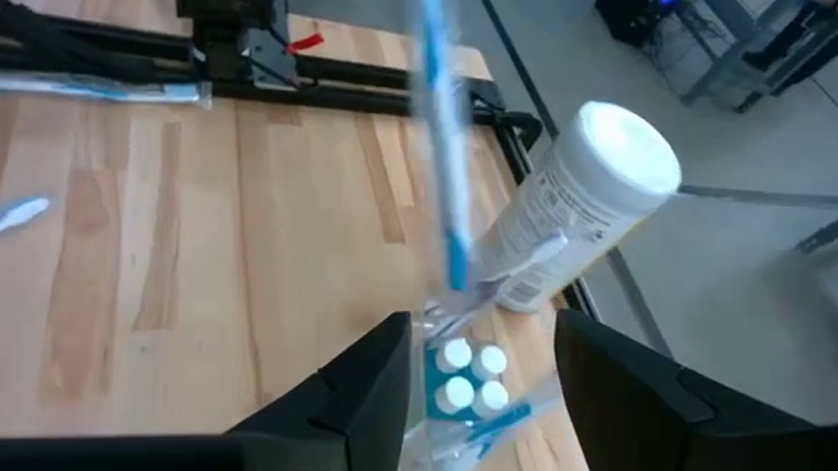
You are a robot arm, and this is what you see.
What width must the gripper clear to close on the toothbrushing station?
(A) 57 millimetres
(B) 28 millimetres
(A) 57 millimetres

